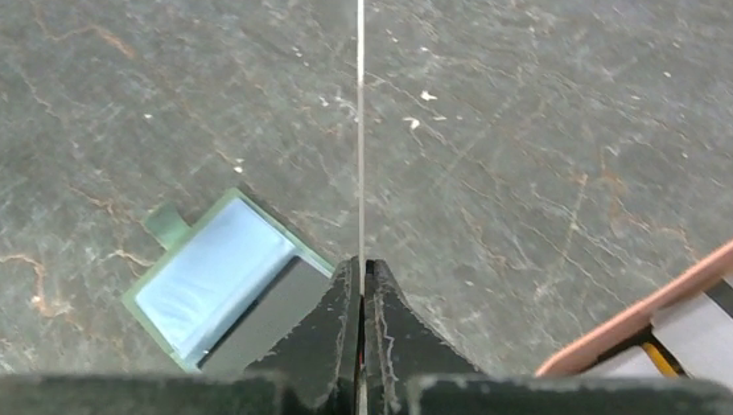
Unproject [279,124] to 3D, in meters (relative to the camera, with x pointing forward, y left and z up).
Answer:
(0.423, 0.064, 0.061)

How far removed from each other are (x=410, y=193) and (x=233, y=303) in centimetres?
12.9

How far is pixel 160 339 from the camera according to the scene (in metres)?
0.351

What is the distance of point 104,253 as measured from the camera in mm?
402

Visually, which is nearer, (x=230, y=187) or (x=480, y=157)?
(x=480, y=157)

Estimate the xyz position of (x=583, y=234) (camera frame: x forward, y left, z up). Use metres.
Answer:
(0.324, -0.124, -0.015)

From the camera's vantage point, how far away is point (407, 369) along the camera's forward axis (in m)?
0.079

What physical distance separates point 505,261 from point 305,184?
0.144m

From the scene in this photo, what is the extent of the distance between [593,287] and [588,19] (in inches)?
8.03

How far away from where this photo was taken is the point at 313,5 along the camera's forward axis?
0.481 metres

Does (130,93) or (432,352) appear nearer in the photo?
(432,352)

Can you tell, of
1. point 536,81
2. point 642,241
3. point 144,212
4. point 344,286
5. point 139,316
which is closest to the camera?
point 344,286

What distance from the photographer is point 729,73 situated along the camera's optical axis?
0.353 metres

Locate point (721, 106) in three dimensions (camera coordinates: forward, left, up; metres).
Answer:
(0.344, -0.216, 0.061)

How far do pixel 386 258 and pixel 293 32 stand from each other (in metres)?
0.227

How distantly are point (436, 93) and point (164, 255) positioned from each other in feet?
0.711

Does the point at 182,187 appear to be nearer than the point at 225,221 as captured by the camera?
No

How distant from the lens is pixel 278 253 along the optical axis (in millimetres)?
355

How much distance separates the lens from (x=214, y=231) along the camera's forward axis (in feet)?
1.231

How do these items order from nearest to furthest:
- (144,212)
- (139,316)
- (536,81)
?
(139,316) < (536,81) < (144,212)

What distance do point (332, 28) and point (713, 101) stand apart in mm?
279

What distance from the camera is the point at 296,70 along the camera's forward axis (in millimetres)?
448

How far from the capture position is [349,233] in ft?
1.186
